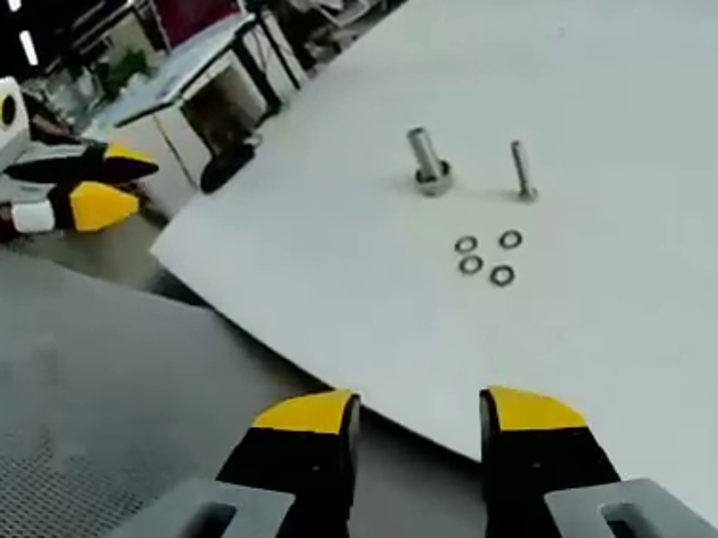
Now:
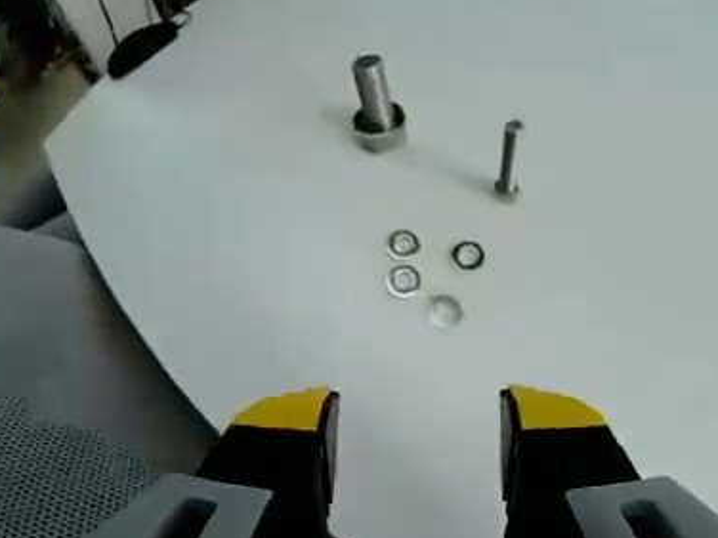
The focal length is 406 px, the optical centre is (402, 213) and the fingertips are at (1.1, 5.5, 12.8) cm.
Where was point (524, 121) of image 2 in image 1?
[525, 139]
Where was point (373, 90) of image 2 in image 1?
[424, 151]
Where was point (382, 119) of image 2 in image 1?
[434, 171]
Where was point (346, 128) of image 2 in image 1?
[409, 185]
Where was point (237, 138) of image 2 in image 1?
[329, 210]
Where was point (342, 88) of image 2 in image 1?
[402, 158]
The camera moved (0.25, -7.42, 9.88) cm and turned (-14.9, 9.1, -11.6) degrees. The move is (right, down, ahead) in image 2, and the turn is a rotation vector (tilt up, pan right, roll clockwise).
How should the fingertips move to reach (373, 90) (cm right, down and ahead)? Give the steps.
Same point in image 1: (424, 151)
Lens distortion: small
Without the rotation = (424, 151) rotated by (14.9, -9.1, 11.6) degrees = (383, 36)
Shift in y = 36 - 90 = -54 px
Pixels from centre = 36 - 213 = -177 px
Depth = (focal length * move down - pixels from centre * move ahead) / shift = (406 * (-7.42) - (-177) * 9.88) / (-54) = (-3012.52 - (-1748.76)) / (-54) = -1263.76 / (-54) = 23.4 cm
Right of the camera ≈ -1.7 cm
Down from the camera ≈ -7.3 cm
From the fingertips = (right, down, depth) - fingertips = (-1.7, -7.3, 23.4) - (1.1, 5.5, 12.8) = (-2.8, -12.8, 10.6) cm
Is that point where the fingertips would close? no
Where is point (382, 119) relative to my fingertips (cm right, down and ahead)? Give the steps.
Same point in image 1: (434, 171)
Lens distortion: small
Without the rotation = (434, 171) rotated by (14.9, -9.1, 11.6) degrees = (389, 61)
Shift in y = 61 - 119 = -58 px
Pixels from centre = 61 - 213 = -152 px
Depth = (focal length * move down - pixels from centre * move ahead) / shift = (406 * (-7.42) - (-152) * 9.88) / (-58) = (-3012.52 - (-1501.76)) / (-58) = -1510.76 / (-58) = 26.0 cm
Right of the camera ≈ -1.3 cm
Down from the camera ≈ -6.2 cm
From the fingertips = (right, down, depth) - fingertips = (-1.3, -6.2, 26.0) - (1.1, 5.5, 12.8) = (-2.4, -11.7, 13.2) cm
Is that point where the fingertips would close? no
